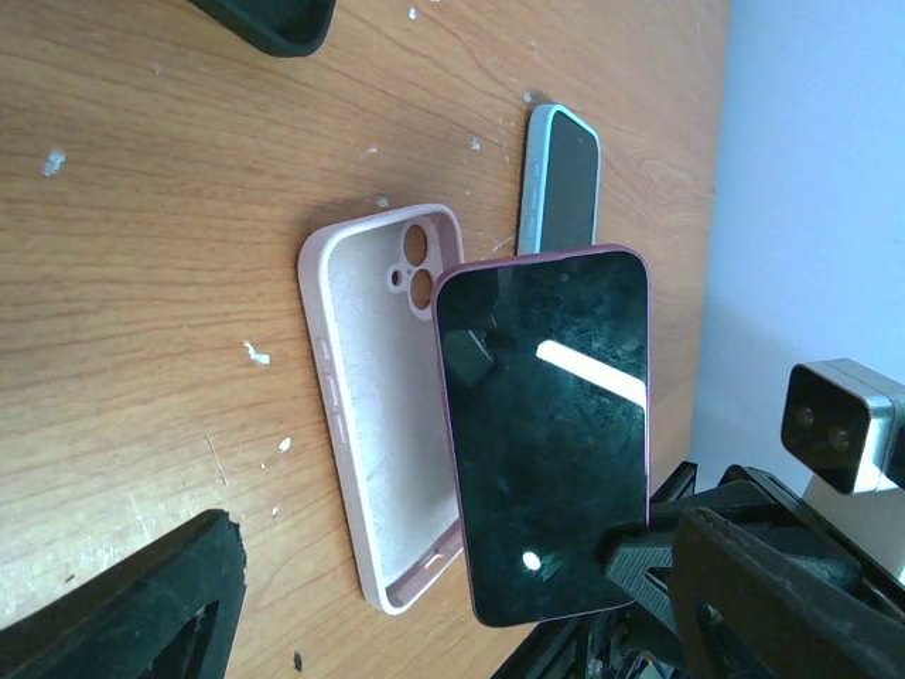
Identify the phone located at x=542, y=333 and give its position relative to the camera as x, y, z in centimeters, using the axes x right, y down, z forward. (3.0, -0.3, 17.7)
